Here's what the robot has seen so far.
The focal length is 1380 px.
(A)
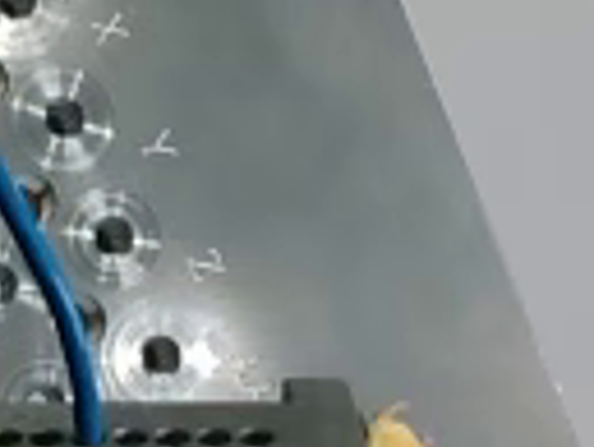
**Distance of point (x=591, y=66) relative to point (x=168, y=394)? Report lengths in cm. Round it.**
11 cm

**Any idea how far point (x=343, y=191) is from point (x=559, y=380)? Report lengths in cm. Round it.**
6 cm

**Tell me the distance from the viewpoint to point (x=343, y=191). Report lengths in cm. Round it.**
23 cm

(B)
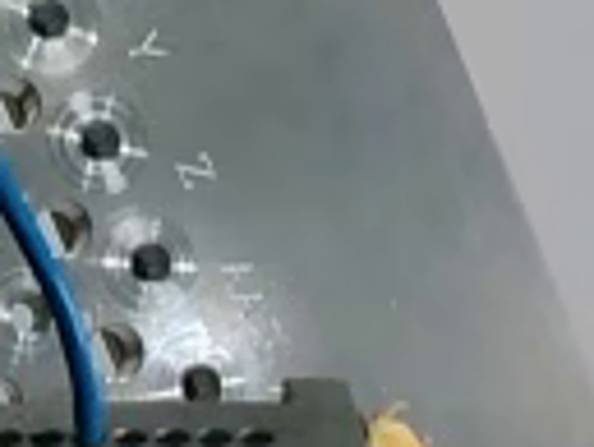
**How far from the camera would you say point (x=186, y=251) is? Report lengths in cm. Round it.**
21 cm

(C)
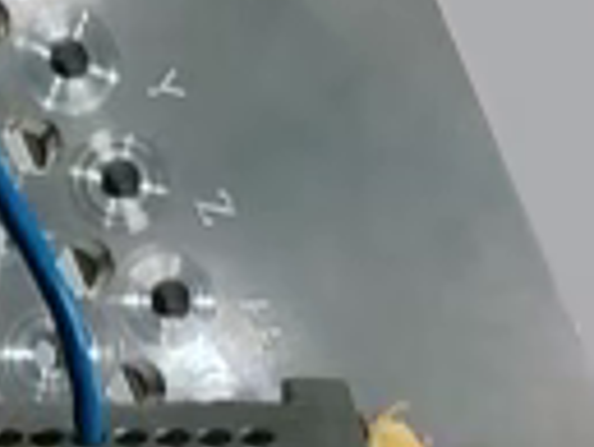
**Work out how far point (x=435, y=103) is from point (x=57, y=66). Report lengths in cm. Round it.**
6 cm

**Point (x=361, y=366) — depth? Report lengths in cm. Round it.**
22 cm

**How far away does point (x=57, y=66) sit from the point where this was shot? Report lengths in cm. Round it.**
21 cm

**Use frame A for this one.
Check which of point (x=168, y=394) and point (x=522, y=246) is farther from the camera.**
point (x=522, y=246)

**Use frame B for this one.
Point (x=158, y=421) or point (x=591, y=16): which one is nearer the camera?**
point (x=158, y=421)

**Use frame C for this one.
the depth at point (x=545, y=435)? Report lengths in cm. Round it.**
23 cm

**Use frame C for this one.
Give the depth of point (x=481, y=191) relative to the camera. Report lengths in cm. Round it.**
23 cm

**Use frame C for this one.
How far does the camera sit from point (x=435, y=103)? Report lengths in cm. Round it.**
23 cm

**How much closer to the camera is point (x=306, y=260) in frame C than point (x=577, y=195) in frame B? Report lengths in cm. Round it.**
3 cm

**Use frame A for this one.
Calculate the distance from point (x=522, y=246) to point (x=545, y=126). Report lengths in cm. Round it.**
2 cm

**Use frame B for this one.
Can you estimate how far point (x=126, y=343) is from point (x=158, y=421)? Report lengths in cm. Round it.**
9 cm

